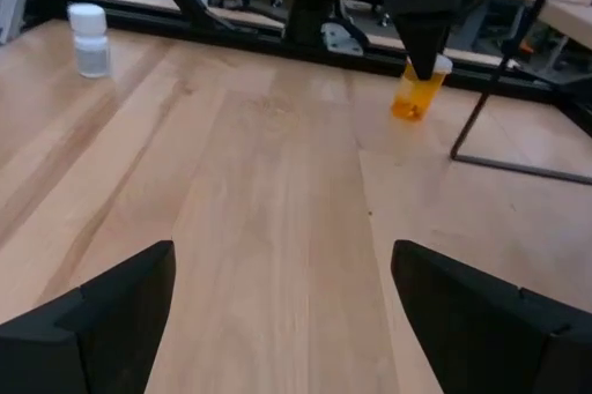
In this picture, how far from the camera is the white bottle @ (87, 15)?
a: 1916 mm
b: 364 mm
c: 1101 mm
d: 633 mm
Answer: b
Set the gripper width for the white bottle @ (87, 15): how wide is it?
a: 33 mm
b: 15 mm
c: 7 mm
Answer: a
